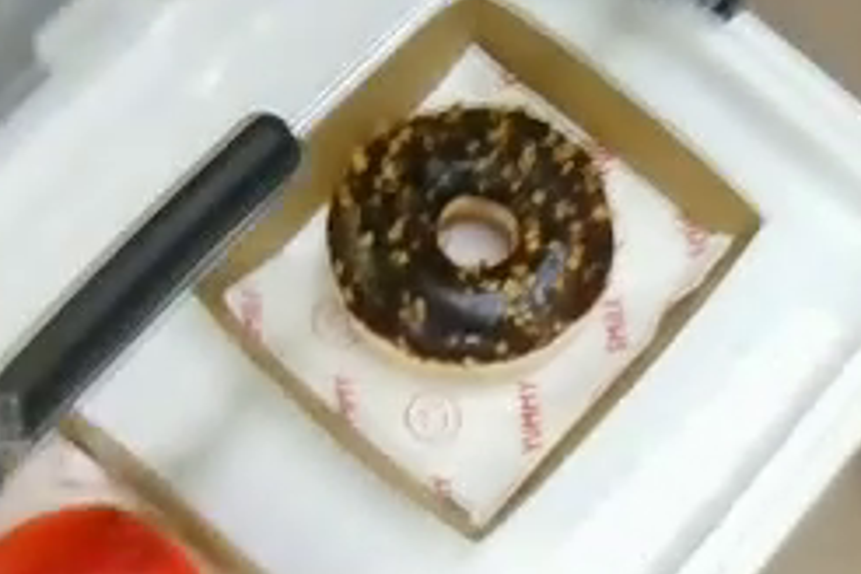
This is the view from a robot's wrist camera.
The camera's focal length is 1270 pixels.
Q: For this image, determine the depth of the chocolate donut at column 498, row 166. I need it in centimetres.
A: ~40.7 cm.
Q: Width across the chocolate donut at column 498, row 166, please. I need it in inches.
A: ~3.5 in.
